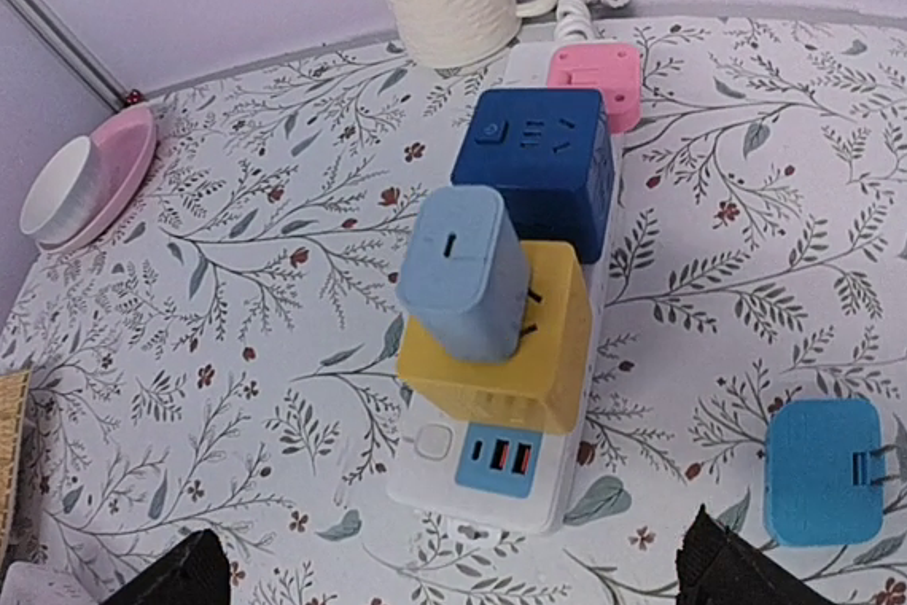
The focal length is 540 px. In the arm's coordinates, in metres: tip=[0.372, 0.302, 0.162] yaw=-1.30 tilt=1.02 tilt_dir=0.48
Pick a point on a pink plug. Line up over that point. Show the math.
Pink plug: at (607, 67)
Spot straight below the gripper: (569, 567)
Offset right in the picture ≈ 0.064 m
Offset up in the picture ≈ 0.250 m
Picture right, in the arm's axes = (cos(yaw), sin(yaw)) = (cos(-1.30), sin(-1.30)) = (0.267, -0.964)
Picture up, in the arm's axes = (-sin(yaw), cos(yaw)) = (0.964, 0.267)
Move = offset right × picture right + offset up × picture up = 0.064 × (0.267, -0.964) + 0.250 × (0.964, 0.267) = (0.258, 0.005) m
Target = tip + move = (0.372, 0.302) + (0.258, 0.005) = (0.630, 0.307) m
Distance to move = √(0.258² + 0.005²) = 0.258 m
Lined up already (within 0.02 m)? 0.258 ≥ 0.02, so no
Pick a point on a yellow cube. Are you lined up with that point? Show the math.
Yellow cube: at (529, 392)
Spot straight below the gripper: (569, 567)
Offset right in the picture ≈ 0.004 m
Offset up in the picture ≈ 0.056 m
Picture right, in the arm's axes = (cos(yaw), sin(yaw)) = (cos(-1.30), sin(-1.30)) = (0.267, -0.964)
Picture up, in the arm's axes = (-sin(yaw), cos(yaw)) = (0.964, 0.267)
Move = offset right × picture right + offset up × picture up = 0.004 × (0.267, -0.964) + 0.056 × (0.964, 0.267) = (0.055, 0.011) m
Target = tip + move = (0.372, 0.302) + (0.055, 0.011) = (0.427, 0.313) m
Distance to move = √(0.055² + 0.011²) = 0.056 m
Lined up (within 0.02 m)? 0.056 ≥ 0.02, so no
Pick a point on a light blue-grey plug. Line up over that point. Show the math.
Light blue-grey plug: at (465, 274)
Spot straight below the gripper: (569, 567)
Offset right in the picture ≈ -0.002 m
Offset up in the picture ≈ 0.076 m
Picture right, in the arm's axes = (cos(yaw), sin(yaw)) = (cos(-1.30), sin(-1.30)) = (0.267, -0.964)
Picture up, in the arm's axes = (-sin(yaw), cos(yaw)) = (0.964, 0.267)
Move = offset right × picture right + offset up × picture up = -0.002 × (0.267, -0.964) + 0.076 × (0.964, 0.267) = (0.073, 0.022) m
Target = tip + move = (0.372, 0.302) + (0.073, 0.022) = (0.445, 0.324) m
Distance to move = √(0.073² + 0.022²) = 0.076 m
Lined up already (within 0.02 m)? 0.076 ≥ 0.02, so no
